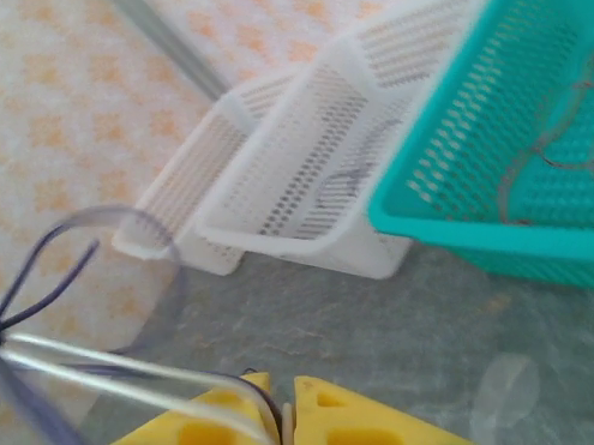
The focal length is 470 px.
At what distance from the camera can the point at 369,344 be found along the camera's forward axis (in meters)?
0.398

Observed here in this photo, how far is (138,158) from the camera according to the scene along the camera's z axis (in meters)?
0.780

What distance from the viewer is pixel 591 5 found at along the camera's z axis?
0.435 meters

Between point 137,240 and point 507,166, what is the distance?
22.47 inches

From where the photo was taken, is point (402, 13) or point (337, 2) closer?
point (402, 13)

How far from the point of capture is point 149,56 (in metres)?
0.800

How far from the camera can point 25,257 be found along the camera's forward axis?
0.667 m

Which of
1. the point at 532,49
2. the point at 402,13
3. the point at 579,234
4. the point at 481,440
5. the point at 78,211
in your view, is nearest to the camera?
the point at 579,234

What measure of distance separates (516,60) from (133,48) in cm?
61.7

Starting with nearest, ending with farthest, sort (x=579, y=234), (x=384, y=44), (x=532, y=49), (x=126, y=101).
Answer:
(x=579, y=234), (x=532, y=49), (x=384, y=44), (x=126, y=101)

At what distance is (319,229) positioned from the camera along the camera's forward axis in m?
0.547

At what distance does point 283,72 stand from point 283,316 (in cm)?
38.9

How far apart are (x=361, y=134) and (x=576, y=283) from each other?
370mm

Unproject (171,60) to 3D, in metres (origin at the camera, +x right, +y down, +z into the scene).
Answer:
(-0.222, -0.286, 0.823)

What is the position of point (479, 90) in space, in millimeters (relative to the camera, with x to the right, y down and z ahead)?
(150, -108, 385)

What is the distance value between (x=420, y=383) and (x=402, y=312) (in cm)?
6.7

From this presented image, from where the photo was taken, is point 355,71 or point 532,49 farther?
point 355,71

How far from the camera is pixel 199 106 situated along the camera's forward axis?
85.6 cm

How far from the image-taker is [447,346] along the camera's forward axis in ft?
1.140

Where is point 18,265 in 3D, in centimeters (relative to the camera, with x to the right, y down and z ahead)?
(-39.6, 6.2, 66.0)

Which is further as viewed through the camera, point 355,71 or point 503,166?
point 355,71

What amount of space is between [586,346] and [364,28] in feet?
1.513

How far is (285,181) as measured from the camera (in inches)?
23.29
